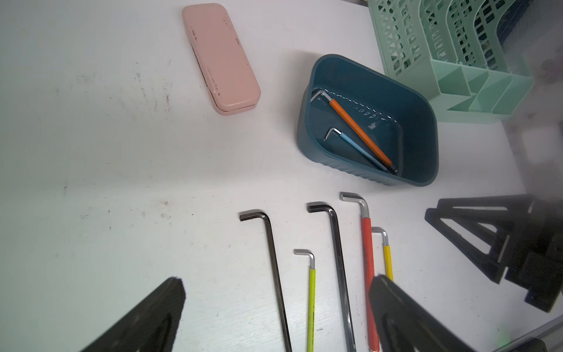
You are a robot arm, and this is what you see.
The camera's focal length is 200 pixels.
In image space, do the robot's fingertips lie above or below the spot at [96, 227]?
Below
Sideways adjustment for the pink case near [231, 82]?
Left: 2.7 inches
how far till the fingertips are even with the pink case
Around 10.0 inches
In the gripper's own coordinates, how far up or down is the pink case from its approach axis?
Up: 2.7 inches
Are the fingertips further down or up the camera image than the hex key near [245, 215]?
Down
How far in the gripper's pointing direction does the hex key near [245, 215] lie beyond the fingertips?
Around 6.3 inches
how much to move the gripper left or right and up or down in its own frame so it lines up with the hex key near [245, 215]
Left: 1.8 inches, down: 3.4 inches
